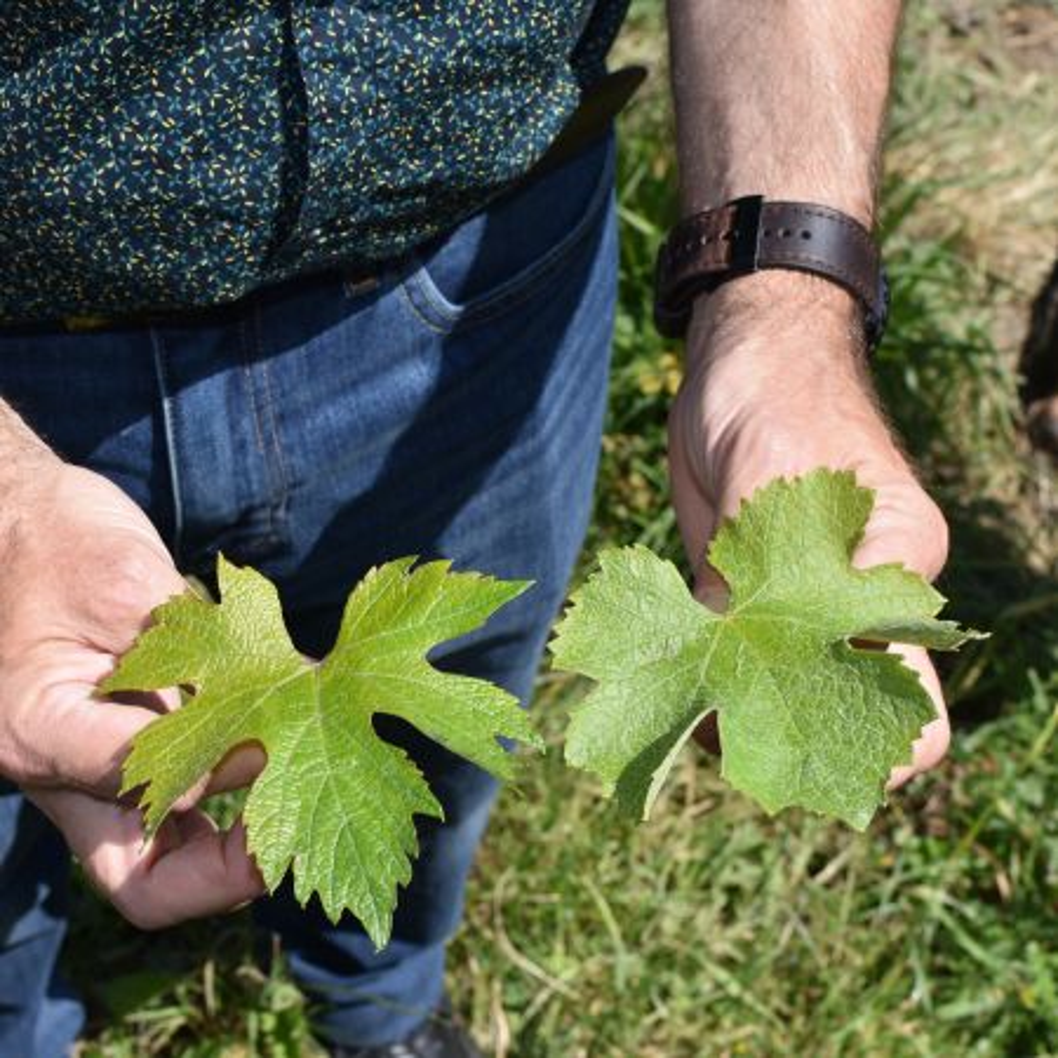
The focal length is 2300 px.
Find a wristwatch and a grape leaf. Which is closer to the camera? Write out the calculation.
Wristwatch: pixel (767, 248), depth ≈ 70.7 cm
Grape leaf: pixel (323, 722), depth ≈ 61.6 cm
Compare the depths: 61.6 < 70.7
Closer to the camera: grape leaf
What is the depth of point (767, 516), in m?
0.63
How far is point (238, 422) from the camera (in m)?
0.73
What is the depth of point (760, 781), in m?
0.60
